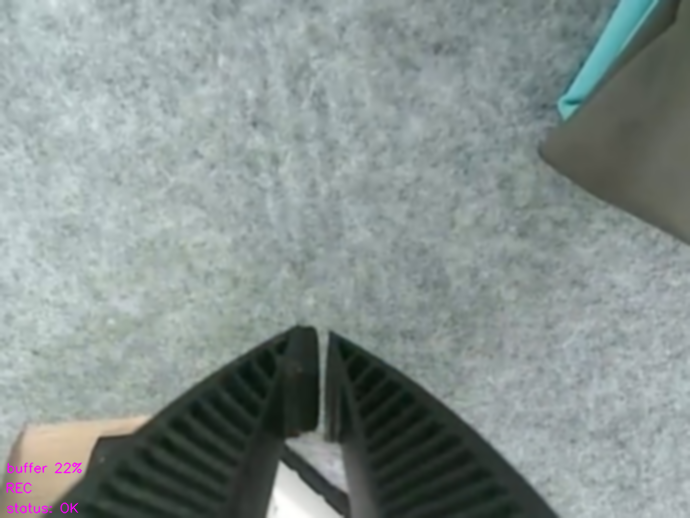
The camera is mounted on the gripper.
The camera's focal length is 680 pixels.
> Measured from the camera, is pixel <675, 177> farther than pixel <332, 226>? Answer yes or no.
No
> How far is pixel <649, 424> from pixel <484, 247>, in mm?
92
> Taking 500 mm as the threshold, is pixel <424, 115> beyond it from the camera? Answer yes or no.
No
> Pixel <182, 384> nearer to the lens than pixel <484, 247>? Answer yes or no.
No
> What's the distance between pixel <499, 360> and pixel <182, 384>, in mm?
111
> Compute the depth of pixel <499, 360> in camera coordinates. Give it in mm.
230
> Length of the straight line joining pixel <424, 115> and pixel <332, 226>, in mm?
45
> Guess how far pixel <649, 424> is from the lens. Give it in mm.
240
